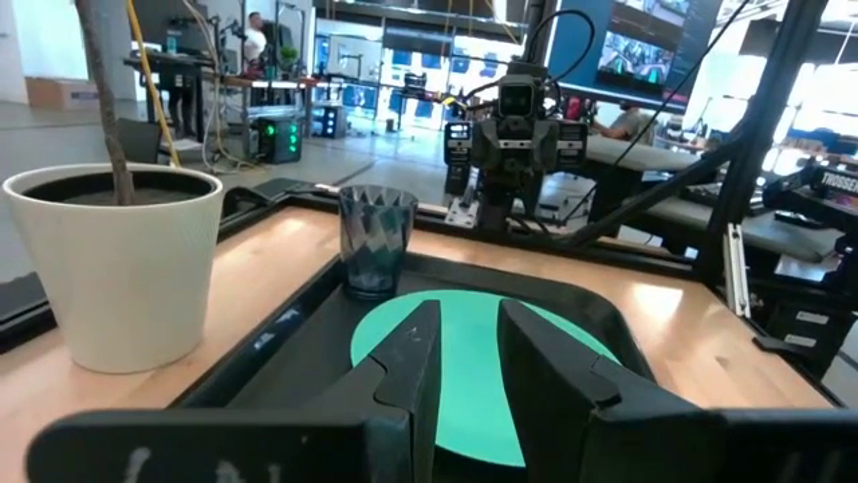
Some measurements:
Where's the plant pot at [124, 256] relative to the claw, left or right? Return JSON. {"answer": "left"}
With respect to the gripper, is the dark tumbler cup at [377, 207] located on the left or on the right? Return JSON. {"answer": "left"}
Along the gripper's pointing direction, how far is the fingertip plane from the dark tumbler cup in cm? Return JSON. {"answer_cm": 34}
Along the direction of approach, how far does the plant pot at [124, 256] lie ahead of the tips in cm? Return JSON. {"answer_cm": 17}
